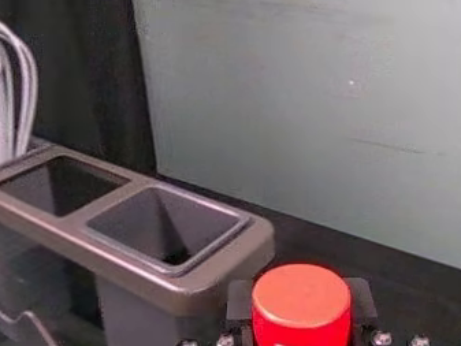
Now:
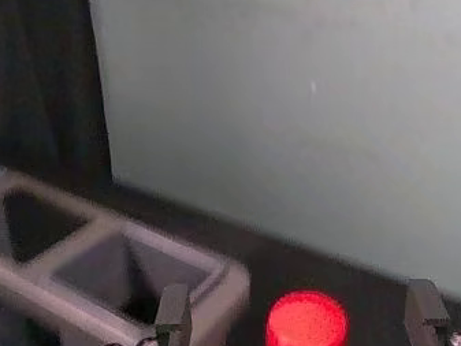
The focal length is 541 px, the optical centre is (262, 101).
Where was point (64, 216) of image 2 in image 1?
[102, 181]
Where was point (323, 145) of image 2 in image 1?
[362, 142]
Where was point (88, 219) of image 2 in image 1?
[123, 182]
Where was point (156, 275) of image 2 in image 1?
[185, 227]
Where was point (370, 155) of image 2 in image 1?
[410, 151]
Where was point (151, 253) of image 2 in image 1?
[179, 207]
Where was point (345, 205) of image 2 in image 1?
[386, 203]
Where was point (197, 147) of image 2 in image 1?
[238, 147]
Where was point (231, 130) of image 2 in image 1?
[271, 130]
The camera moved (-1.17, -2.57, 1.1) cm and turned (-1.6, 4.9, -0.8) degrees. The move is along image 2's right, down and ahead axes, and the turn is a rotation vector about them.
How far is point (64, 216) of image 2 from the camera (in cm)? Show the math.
In image 1: (102, 181)
Lens distortion: small
Without the rotation = (102, 181) rotated by (1.6, -4.9, 0.8) degrees = (50, 165)
Disparity in y = 165 − 216 = -51 px
Pixels from centre = 165 − 101 = 64 px
Depth = (focal length × move down − pixels from centre × move ahead) / disparity = (541 × (-2.57) − 64 × 1.1) / (-51) = (-1390.37 − 70.4) / (-51) = -1460.77 / (-51) = 28.6 cm
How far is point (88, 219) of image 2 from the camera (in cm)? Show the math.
In image 1: (123, 182)
Lens distortion: small
Without the rotation = (123, 182) rotated by (1.6, -4.9, 0.8) degrees = (72, 166)
Disparity in y = 166 − 219 = -53 px
Pixels from centre = 166 − 101 = 65 px
Depth = (focal length × move down − pixels from centre × move ahead) / disparity = (541 × (-2.57) − 65 × 1.1) / (-53) = (-1390.37 − 71.5) / (-53) = -1461.87 / (-53) = 27.6 cm
